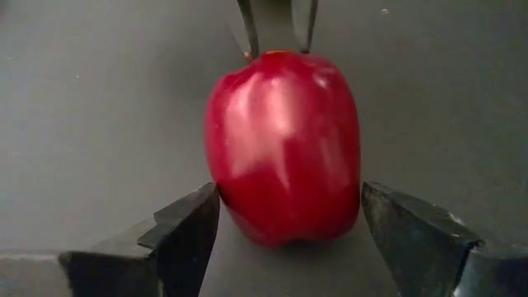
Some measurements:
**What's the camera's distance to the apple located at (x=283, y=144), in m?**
0.096 metres

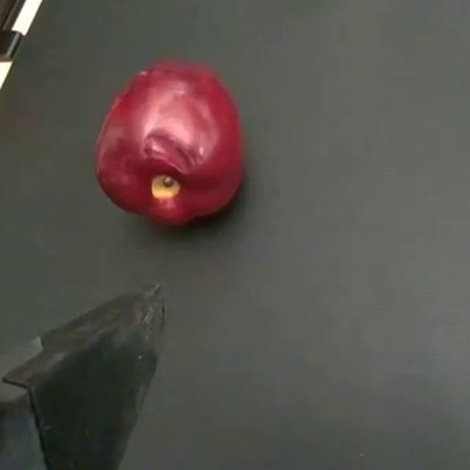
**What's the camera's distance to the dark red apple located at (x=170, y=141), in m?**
0.192 metres

